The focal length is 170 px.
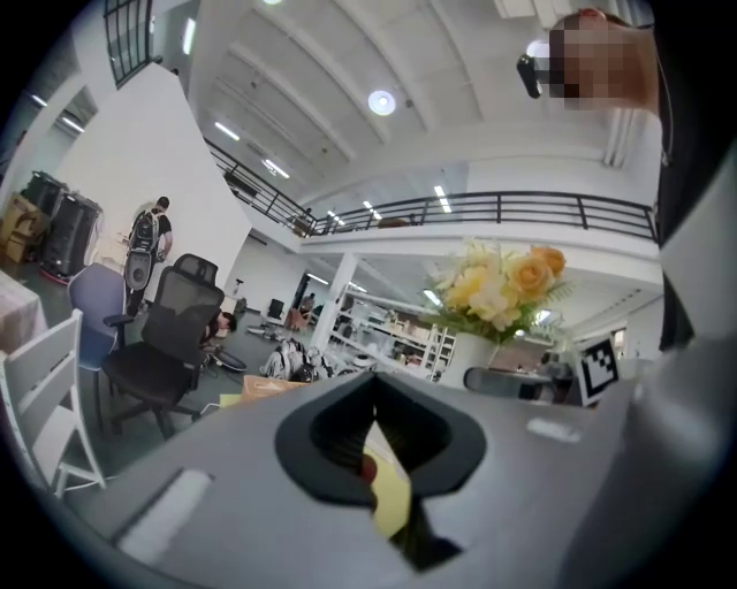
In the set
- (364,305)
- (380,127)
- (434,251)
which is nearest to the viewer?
(434,251)

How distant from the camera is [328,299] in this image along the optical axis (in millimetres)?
3438

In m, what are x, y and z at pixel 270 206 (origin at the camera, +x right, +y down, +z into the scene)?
(-2.831, -2.312, 4.223)

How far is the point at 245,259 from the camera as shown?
4731mm

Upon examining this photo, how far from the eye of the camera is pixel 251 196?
384.3cm

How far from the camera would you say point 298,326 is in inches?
242.15

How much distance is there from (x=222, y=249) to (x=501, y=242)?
4.254 m

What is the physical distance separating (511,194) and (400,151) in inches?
137.46

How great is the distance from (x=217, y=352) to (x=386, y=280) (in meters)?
4.535

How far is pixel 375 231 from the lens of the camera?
3169 mm

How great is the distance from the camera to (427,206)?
3.062 m

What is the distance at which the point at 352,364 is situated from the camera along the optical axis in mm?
2753

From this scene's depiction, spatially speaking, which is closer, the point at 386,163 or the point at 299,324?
the point at 386,163

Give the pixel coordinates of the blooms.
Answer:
(496, 282)

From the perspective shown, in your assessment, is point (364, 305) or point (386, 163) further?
point (386, 163)

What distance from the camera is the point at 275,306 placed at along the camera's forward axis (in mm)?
5653

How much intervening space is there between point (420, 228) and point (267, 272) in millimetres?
5095

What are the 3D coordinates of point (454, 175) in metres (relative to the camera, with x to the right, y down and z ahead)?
(2.675, -3.641, 4.691)
